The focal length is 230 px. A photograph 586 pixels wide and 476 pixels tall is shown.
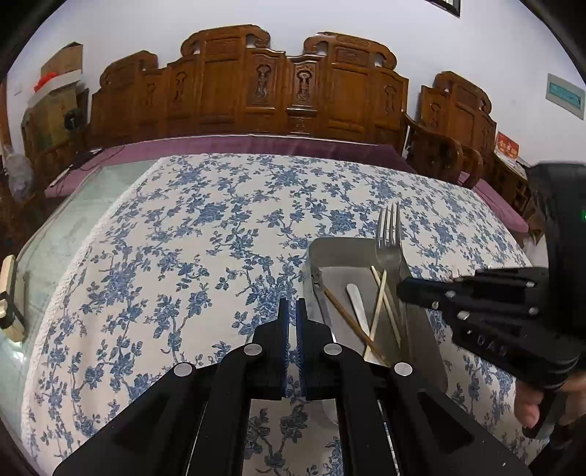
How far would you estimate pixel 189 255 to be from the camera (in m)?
0.300

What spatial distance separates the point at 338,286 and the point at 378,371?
0.210 meters

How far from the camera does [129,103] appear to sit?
92.2 cm

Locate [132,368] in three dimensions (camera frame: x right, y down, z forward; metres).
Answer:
(-0.177, 0.131, 0.175)

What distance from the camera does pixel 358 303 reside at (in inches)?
10.01

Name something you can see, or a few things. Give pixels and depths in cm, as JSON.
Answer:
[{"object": "tray", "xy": [319, 249], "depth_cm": 27.8}, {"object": "carved wooden bench", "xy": [256, 92], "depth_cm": 97.9}]

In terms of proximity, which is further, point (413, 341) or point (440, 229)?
point (440, 229)

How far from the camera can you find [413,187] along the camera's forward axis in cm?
52.9

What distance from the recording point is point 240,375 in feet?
0.218

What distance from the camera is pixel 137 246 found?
0.992 feet

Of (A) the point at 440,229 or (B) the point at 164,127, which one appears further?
(B) the point at 164,127

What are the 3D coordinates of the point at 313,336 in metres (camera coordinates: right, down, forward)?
(0.009, 0.039, 0.095)

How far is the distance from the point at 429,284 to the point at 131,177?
0.666 meters

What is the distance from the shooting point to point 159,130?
1046mm

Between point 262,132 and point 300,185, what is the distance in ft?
2.669

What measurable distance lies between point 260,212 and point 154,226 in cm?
19.2

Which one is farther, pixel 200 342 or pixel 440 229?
pixel 440 229

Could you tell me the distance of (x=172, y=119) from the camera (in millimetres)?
1023
